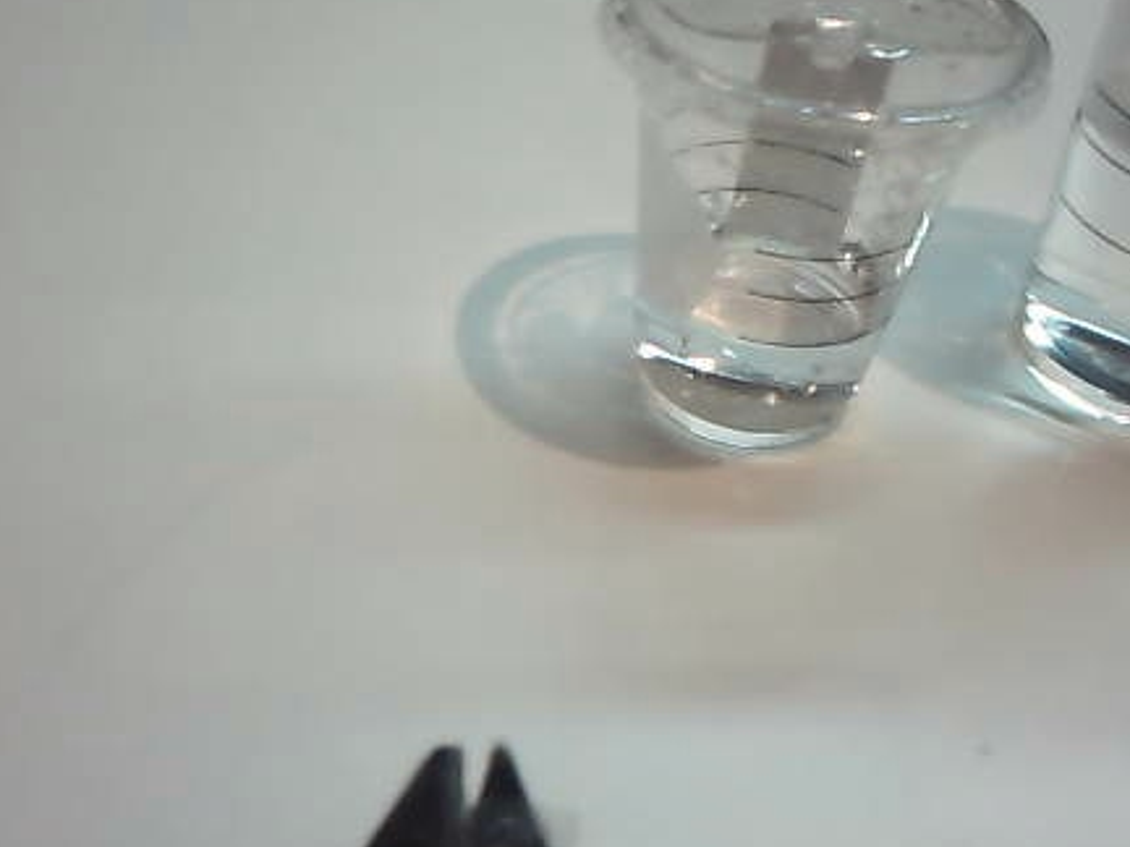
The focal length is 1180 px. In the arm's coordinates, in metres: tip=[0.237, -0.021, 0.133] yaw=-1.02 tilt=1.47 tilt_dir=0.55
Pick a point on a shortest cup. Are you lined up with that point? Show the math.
Shortest cup: pixel (801, 186)
Where the gripper would land if lowered straight down: below the image
Error right in the image ≈ 0.054 m
Error up in the image ≈ 0.162 m
Image right, in the arm's axes = (cos(yaw), sin(yaw)) = (cos(-1.02), sin(-1.02)) = (0.523, -0.852)
Image up, in the arm's axes = (-sin(yaw), cos(yaw)) = (0.852, 0.523)
Move = error right * image right + error up * image up = 0.054 * (0.523, -0.852) + 0.162 * (0.852, 0.523) = (0.166, 0.039) m
Target = tip + move = (0.237, -0.021) + (0.166, 0.039) = (0.403, 0.018) m
Length of the move = sqrt(0.166^2 + 0.039^2) = 0.171 m
Lined up (within 0.02 m)? 0.171 >= 0.02, so no
